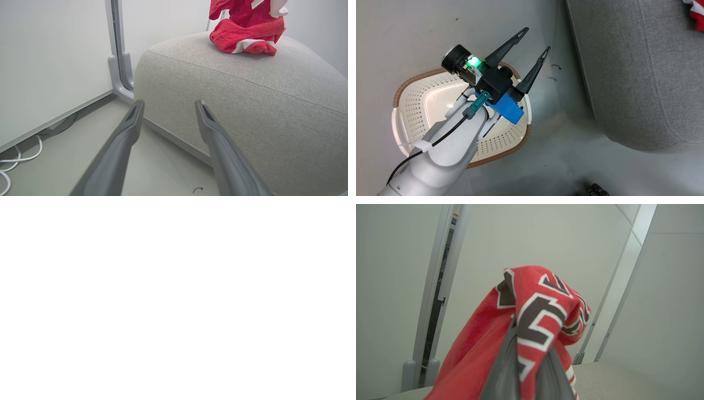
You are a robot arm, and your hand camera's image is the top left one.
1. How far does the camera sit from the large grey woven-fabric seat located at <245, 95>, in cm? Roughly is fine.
Around 26 cm.
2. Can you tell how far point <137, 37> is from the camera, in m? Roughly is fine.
It's about 0.66 m away.
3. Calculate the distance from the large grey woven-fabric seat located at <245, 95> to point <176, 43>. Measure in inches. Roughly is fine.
Somewhere around 9 in.
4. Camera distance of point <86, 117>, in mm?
Estimated at 594 mm.
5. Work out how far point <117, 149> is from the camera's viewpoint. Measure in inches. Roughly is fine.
Looks like 3 in.
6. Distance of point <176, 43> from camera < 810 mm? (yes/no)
yes
